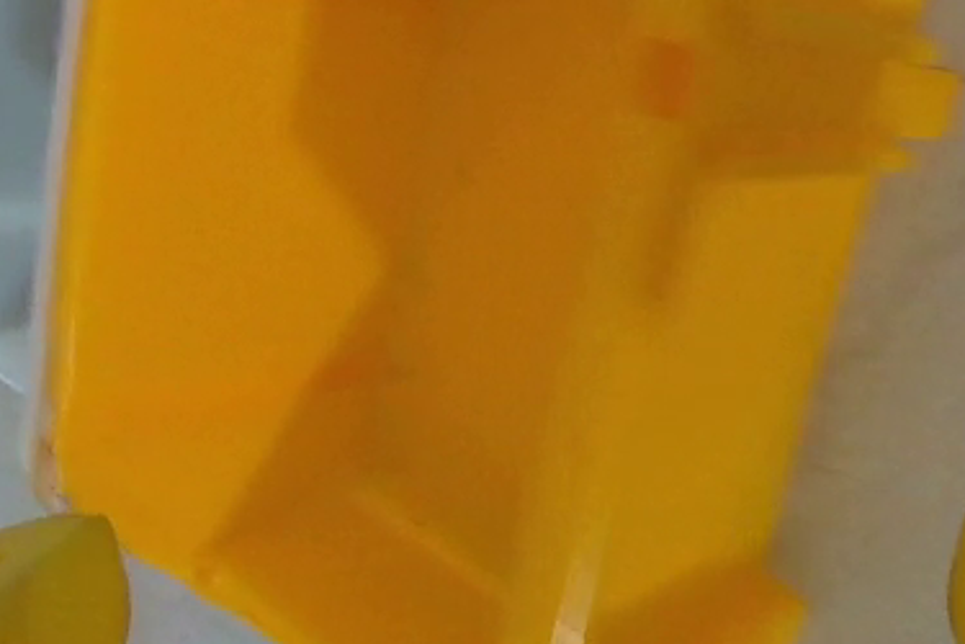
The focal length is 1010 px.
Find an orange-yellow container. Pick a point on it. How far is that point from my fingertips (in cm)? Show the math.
Where the fingertips would meet: at (534, 563), depth ≈ 9.3 cm
Orange-yellow container: at (497, 86), depth ≈ 20.8 cm
Forward = object depth - fingertip depth = 20.8 - 9.3 = 11.5 cm
Right of the fingertips ≈ -0.6 cm
Down from the fingertips ≈ -5.5 cm
Straight-line distance = √(forward² + right² + down²) = √(11.5² + (-0.6)² + (-5.5)²) = 12.8 cm
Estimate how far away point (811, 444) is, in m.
0.17
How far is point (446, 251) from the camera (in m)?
0.22
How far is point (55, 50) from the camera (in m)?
0.28
